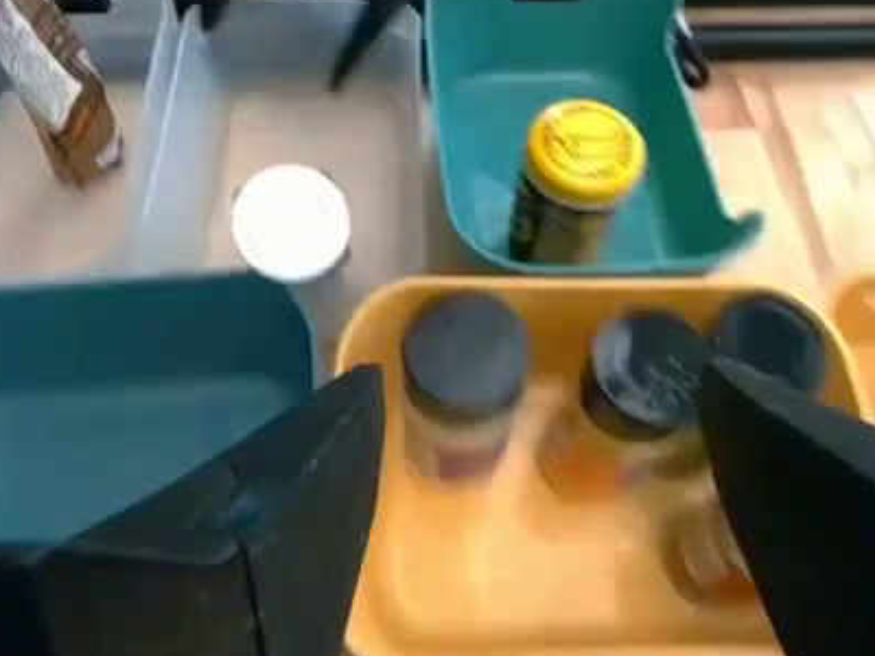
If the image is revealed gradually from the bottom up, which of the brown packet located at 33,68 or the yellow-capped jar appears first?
the yellow-capped jar
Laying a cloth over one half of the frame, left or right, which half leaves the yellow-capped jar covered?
right
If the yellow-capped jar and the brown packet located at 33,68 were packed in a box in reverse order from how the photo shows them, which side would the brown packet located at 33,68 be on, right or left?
right
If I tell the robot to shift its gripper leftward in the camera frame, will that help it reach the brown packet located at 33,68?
yes
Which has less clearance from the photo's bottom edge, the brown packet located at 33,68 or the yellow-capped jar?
the yellow-capped jar
